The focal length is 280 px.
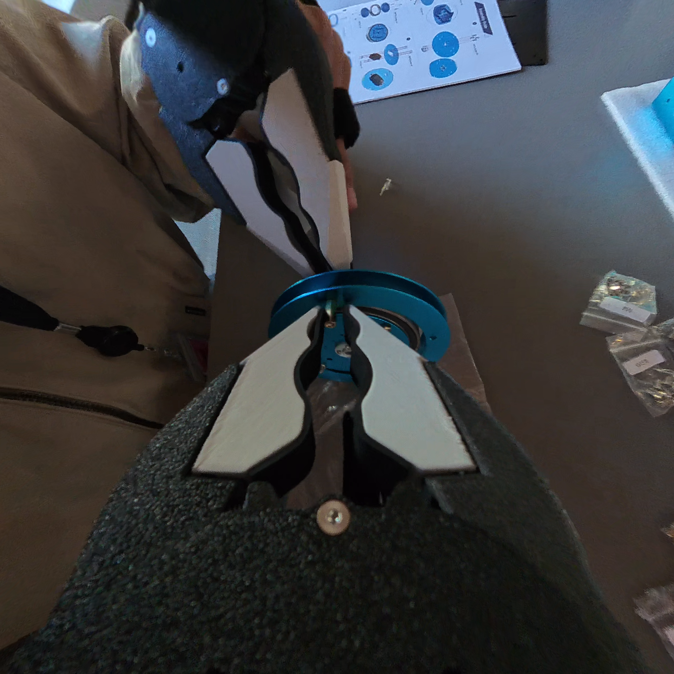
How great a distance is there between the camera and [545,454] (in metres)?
0.211

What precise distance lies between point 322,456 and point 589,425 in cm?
20.5

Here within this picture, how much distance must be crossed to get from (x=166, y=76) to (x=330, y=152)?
0.092 meters

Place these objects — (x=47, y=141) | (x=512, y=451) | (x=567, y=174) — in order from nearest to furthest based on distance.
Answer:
(x=512, y=451)
(x=47, y=141)
(x=567, y=174)

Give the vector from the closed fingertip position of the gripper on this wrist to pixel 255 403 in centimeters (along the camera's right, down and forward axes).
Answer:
(-2.2, 3.4, -7.2)

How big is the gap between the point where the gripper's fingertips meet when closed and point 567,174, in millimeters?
304

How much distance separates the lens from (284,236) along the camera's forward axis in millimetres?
156

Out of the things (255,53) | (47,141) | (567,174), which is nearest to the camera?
(255,53)

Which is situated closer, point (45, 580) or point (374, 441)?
point (374, 441)

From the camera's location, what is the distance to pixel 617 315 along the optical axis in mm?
228

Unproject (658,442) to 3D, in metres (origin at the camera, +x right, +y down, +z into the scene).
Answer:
(0.231, 0.076, 0.203)

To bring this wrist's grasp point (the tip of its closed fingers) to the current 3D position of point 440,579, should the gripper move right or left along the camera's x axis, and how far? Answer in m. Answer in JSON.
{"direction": "right", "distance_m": 0.017}

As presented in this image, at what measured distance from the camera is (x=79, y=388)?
21.7 cm

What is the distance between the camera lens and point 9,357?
0.183m

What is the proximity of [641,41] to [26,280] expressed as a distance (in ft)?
2.128

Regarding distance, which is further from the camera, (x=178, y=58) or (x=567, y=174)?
(x=567, y=174)

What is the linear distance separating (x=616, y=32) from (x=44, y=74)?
585 mm

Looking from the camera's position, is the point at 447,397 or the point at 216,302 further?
the point at 216,302

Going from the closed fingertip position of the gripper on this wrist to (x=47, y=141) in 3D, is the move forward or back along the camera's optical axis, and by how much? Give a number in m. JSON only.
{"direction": "forward", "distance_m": 0.057}

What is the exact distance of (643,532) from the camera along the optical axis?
0.620 feet

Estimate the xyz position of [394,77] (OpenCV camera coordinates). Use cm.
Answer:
(7.3, -33.0, 36.0)

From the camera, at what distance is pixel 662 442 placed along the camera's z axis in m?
0.203

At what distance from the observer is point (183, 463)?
65mm

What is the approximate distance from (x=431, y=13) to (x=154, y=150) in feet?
1.366

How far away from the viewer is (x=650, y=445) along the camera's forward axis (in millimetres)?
203

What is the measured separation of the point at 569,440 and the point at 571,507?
0.045 meters

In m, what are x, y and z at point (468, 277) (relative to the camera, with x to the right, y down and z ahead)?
(0.123, -0.055, 0.264)
